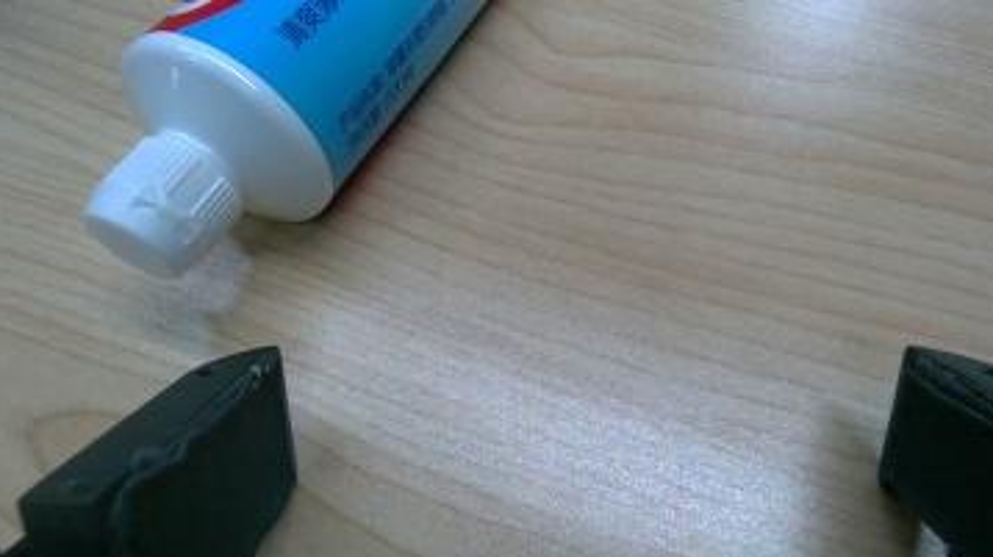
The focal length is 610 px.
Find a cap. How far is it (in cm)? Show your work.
Pixel: (165, 206)
Edges: (117, 254), (215, 156)
Size in pixels = √((215 − 117)² + (254 − 156)²) = 139 px
Real size ≈ 2.1 cm
Depth = focal length × real size / size in pixels = 610 × 2.1 / 139 = 9.2 cm
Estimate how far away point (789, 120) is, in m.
0.132
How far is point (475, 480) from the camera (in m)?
0.099
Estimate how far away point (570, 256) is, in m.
0.118
